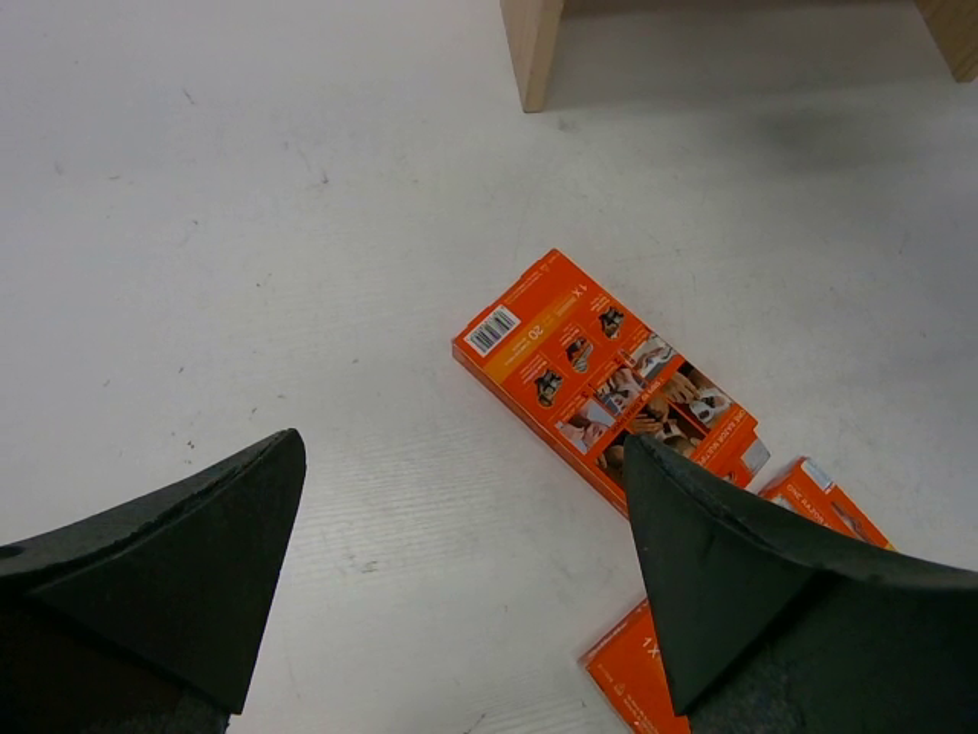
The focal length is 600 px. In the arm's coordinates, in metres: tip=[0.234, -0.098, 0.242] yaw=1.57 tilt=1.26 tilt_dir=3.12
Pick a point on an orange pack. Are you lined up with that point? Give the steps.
Orange pack: pixel (561, 352)
Where the gripper would land if it went straight down: (454, 540)
Offset right in the image ≈ 0.063 m
Offset up in the image ≈ 0.113 m
Image right, in the arm's axes = (cos(yaw), sin(yaw)) = (cos(1.57), sin(1.57)) = (0.001, 1.000)
Image up, in the arm's axes = (-sin(yaw), cos(yaw)) = (-1.000, 0.001)
Move = offset right × image right + offset up × image up = 0.063 × (0.001, 1.000) + 0.113 × (-1.000, 0.001) = (-0.113, 0.063) m
New position = tip + move = (0.234, -0.098) + (-0.113, 0.063) = (0.121, -0.035) m
Distance to move = √((-0.113)² + 0.063²) = 0.129 m
Lined up (within 0.02 m)? 0.129 ≥ 0.02, so no
